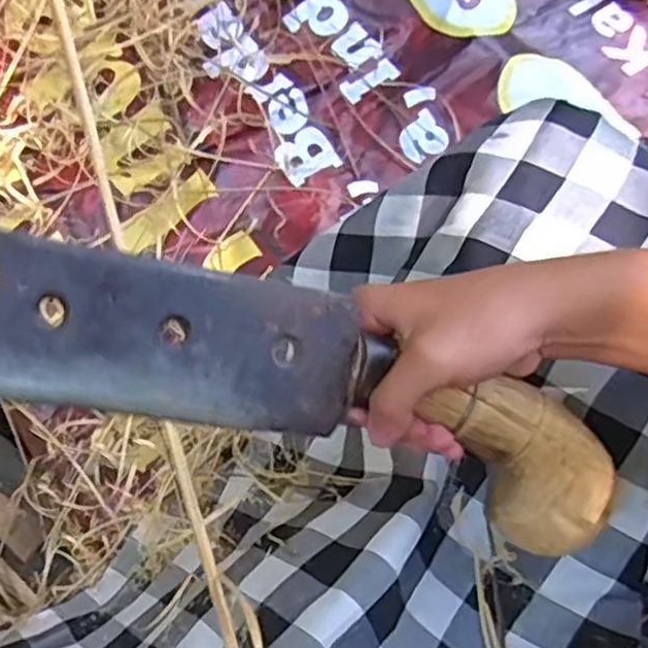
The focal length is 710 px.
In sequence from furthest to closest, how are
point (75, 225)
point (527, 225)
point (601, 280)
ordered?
point (75, 225) → point (527, 225) → point (601, 280)

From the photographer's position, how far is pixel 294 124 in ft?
2.247

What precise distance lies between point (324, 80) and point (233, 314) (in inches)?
17.64

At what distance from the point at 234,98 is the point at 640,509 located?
1.621 ft

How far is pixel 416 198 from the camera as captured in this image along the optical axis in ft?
1.668

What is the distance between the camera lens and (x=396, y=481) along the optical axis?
440mm

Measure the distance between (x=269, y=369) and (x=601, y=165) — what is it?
0.262m

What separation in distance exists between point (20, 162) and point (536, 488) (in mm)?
520

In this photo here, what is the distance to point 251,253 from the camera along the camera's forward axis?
63.0cm

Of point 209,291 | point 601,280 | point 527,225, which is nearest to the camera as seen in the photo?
point 209,291

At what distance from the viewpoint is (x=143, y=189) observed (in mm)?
638

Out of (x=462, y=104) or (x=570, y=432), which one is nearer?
(x=570, y=432)

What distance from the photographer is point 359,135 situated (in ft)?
2.267

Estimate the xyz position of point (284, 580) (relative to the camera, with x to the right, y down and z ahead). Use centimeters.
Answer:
(-2.3, 15.0, 40.2)

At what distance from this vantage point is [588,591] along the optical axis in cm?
42.7

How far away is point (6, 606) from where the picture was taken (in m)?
0.786

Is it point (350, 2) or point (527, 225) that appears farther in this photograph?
point (350, 2)

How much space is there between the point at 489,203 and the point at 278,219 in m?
0.241

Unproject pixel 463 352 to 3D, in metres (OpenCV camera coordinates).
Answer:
(0.059, 0.013, 0.317)

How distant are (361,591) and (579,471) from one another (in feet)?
0.426

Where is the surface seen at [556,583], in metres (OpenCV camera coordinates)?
(0.138, 0.156, 0.433)

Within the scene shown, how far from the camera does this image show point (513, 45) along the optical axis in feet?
2.352

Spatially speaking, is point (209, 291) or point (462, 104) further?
point (462, 104)
